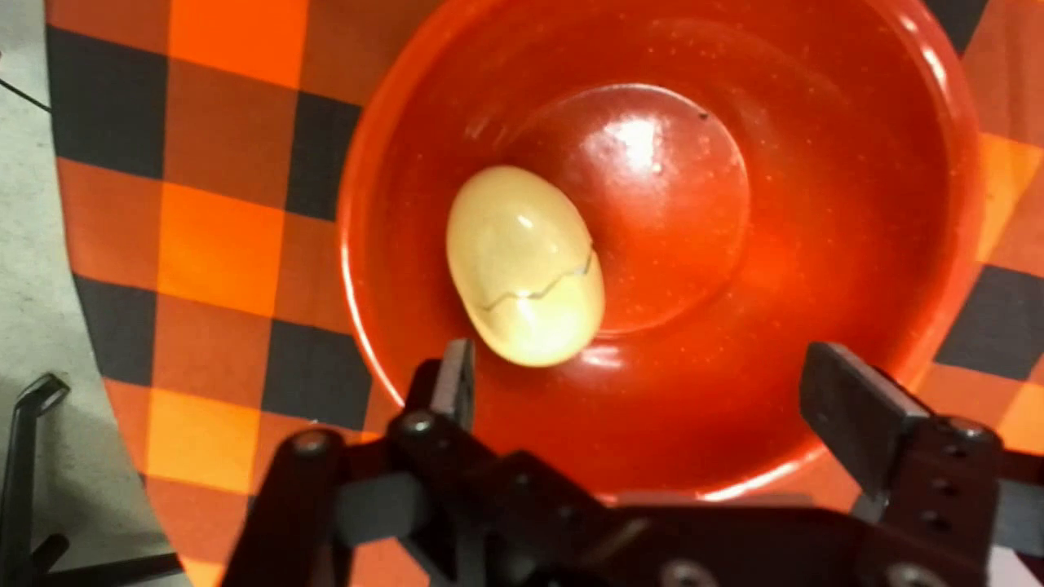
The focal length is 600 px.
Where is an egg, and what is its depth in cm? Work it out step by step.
Location: (527, 266)
Edge pixels: (482, 171), (567, 360)
Apparent size = √((567 − 482)² + (360 − 171)²) = 207 px
Real size ≈ 6.2 cm
Depth = focal length × real size / apparent size = 600 × 6.2 / 207 = 18.0 cm
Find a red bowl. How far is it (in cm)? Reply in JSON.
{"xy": [832, 245], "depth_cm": 19.0}
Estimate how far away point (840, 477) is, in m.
0.25
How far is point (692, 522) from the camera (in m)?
0.09
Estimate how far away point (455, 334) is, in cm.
20.2
